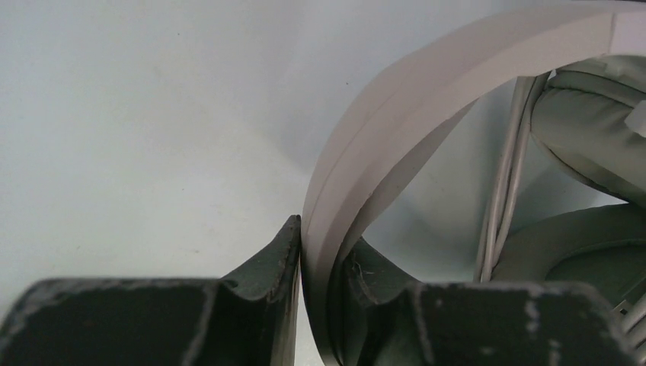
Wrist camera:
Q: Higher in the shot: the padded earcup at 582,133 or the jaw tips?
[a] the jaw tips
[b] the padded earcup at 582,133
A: [b]
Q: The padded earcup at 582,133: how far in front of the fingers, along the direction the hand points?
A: 0.6 inches
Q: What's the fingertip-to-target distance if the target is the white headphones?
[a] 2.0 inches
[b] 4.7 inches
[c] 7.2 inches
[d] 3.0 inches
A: [d]
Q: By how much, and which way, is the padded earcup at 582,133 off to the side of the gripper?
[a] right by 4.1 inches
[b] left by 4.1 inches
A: [a]
